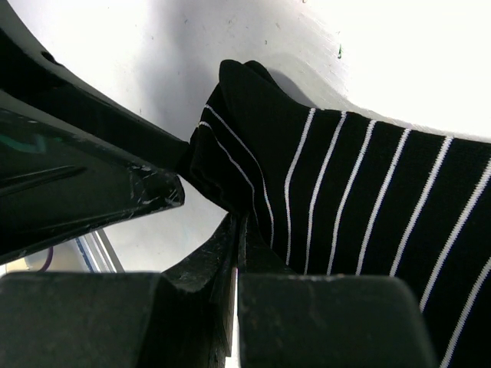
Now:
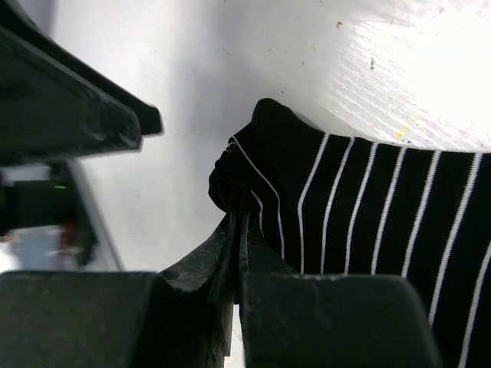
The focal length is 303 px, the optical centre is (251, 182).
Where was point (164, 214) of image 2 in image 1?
hidden
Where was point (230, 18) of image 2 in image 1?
out of view
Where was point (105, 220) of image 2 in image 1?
hidden
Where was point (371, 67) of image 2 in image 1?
[339, 56]
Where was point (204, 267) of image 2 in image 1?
on the gripper
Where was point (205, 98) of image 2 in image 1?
[167, 72]
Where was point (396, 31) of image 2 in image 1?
[367, 14]
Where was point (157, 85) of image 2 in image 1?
[117, 51]
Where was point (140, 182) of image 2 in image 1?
hidden
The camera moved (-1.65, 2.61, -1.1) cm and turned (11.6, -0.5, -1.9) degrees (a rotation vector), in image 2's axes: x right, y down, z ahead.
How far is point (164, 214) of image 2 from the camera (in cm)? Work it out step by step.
In image 1: hidden, so can't triangulate
Depth: about 24.5 cm
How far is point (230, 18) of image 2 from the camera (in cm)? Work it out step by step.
In image 1: out of view, so can't triangulate
Depth: about 18.4 cm
